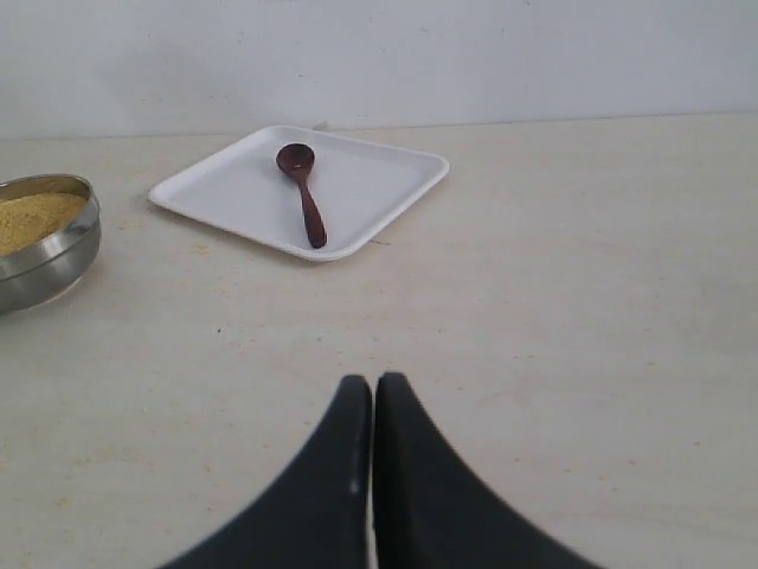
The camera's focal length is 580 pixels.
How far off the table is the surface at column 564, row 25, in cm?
about 10.1 cm

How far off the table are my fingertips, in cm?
about 17.3 cm

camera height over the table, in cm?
about 26.8 cm

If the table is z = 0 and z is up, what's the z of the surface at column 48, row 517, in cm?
about 0.0 cm

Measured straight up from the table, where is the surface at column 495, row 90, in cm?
about 3.8 cm

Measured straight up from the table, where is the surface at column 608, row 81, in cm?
about 4.1 cm

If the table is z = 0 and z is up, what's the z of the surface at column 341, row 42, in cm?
about 9.9 cm

